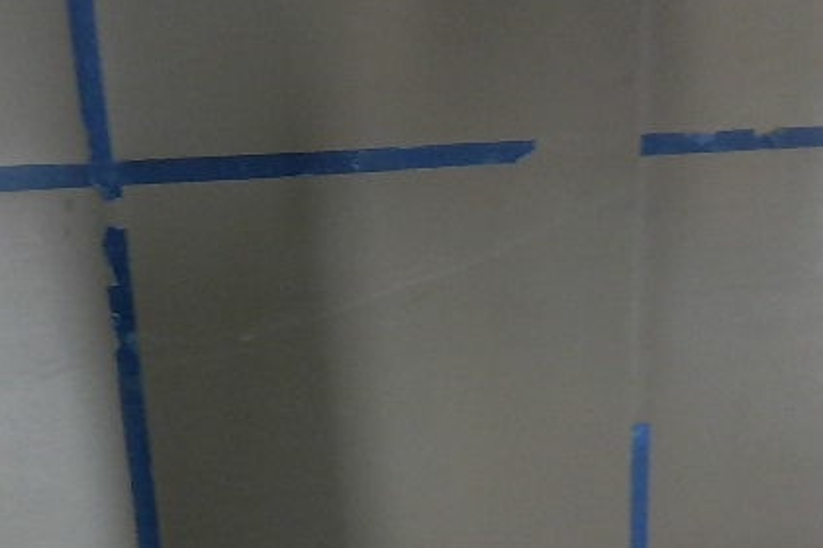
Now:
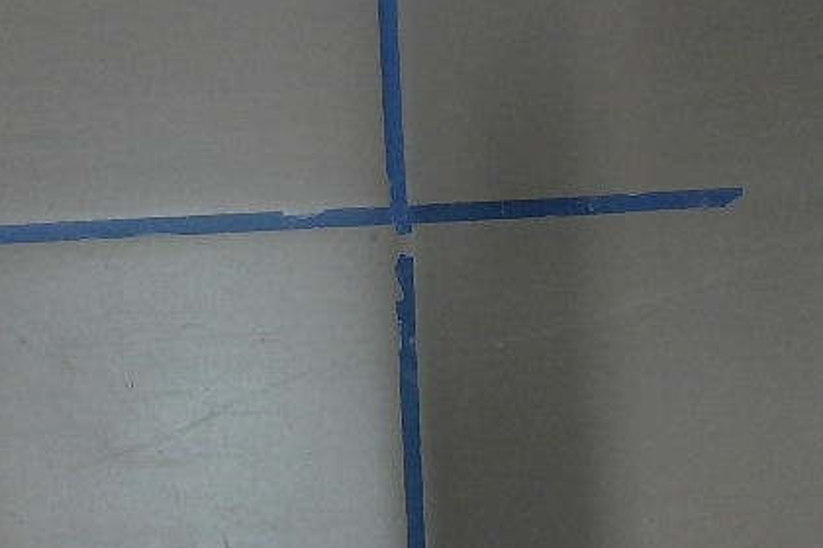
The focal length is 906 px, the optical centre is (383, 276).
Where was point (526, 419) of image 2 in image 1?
[280, 426]
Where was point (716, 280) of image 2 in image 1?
[503, 252]
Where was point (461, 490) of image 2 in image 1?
[203, 514]
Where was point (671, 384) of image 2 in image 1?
[451, 375]
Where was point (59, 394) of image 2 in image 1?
out of view
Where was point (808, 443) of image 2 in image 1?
[604, 432]
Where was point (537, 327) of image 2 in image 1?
[291, 315]
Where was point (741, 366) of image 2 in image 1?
[532, 351]
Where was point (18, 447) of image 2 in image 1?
out of view
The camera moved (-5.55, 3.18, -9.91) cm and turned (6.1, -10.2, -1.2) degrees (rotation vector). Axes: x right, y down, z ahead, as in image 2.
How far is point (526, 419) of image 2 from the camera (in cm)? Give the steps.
Match in image 1: (280, 426)
Lens distortion: small
Without the rotation = (280, 426) rotated by (-6.1, 10.2, 1.2) degrees = (437, 526)
Disparity in y = 526 − 419 = 107 px
Pixels from centre = 526 − 276 = 250 px
Depth = (focal length × move down − pixels from centre × move ahead) / disparity = (906 × 3.18 − 250 × (-9.91)) / 107 = (2881.08 − (-2477.5)) / 107 = 5358.58 / 107 = 50.1 cm
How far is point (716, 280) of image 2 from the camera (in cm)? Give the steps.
Match in image 1: (503, 252)
Lens distortion: small
Without the rotation = (503, 252) rotated by (-6.1, 10.2, 1.2) degrees = (673, 354)
Disparity in y = 354 − 280 = 74 px
Pixels from centre = 354 − 276 = 78 px
Depth = (focal length × move down − pixels from centre × move ahead) / disparity = (906 × 3.18 − 78 × (-9.91)) / 74 = (2881.08 − (-772.98)) / 74 = 3654.06 / 74 = 49.4 cm
